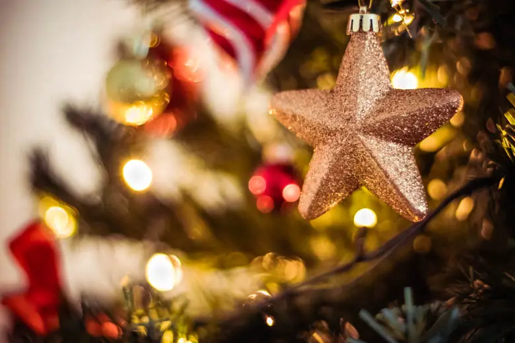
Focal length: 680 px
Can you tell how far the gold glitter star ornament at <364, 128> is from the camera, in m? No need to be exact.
It's 0.27m away.
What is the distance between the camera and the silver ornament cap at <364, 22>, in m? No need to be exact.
Maybe 0.27m.
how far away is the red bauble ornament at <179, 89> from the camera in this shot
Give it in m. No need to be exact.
It's roughly 0.42m from the lens.
